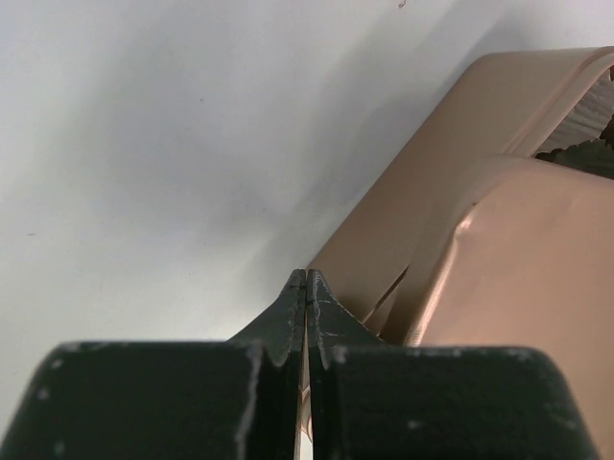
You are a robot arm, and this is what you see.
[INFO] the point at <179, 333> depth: 17.4cm
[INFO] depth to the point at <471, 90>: 16.0cm
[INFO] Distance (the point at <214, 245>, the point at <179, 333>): 4.7cm
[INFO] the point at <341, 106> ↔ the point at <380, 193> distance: 4.2cm
